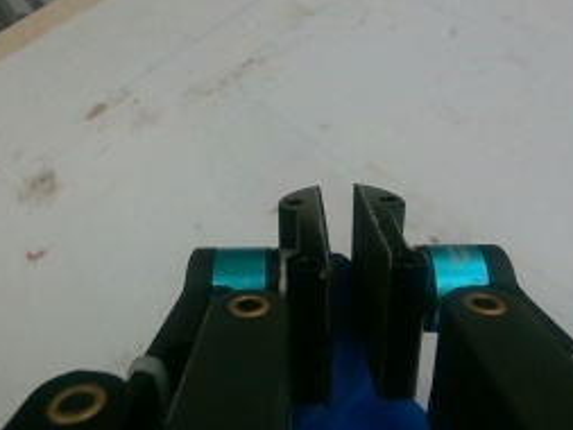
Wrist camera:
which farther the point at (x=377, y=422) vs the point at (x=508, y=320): the point at (x=377, y=422)
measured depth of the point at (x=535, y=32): 28.1 centimeters
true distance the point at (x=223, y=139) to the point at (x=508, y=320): 23.6 centimeters
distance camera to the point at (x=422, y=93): 27.3 centimeters
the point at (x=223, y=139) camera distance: 28.7 centimeters
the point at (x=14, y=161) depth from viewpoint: 32.3 centimeters
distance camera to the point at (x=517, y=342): 6.5 centimeters
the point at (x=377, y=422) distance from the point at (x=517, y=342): 12.1 centimeters
